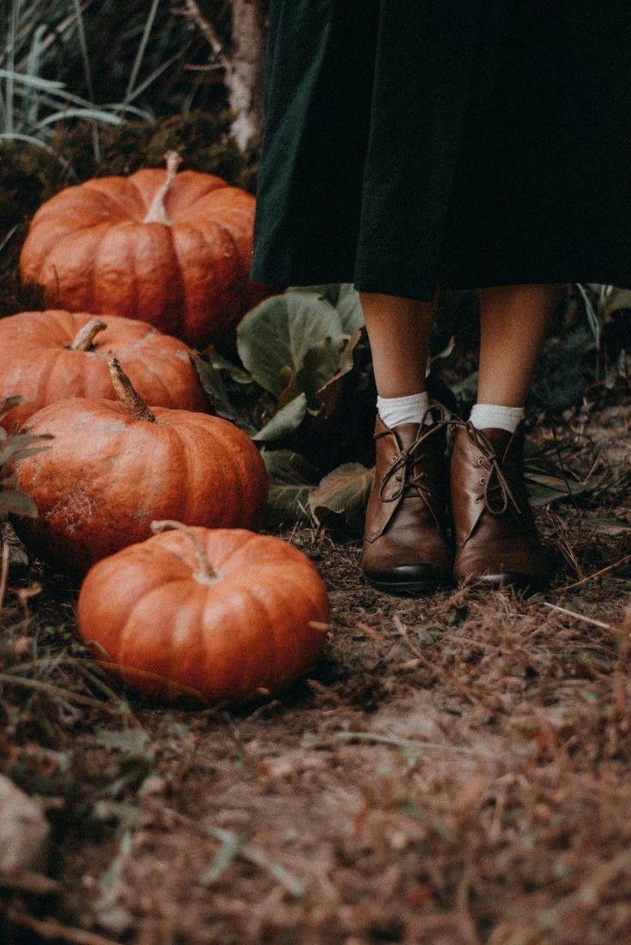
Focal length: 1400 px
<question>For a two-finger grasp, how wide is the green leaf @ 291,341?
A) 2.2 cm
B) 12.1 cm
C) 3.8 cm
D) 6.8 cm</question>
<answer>B</answer>
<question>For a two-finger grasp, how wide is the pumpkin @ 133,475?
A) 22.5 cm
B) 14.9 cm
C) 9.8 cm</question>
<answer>A</answer>
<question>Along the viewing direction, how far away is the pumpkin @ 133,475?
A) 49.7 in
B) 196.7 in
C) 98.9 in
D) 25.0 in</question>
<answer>A</answer>
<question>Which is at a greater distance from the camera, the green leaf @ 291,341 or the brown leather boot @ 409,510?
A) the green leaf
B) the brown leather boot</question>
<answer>A</answer>
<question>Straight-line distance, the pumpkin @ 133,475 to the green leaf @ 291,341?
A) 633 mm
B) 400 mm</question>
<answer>B</answer>
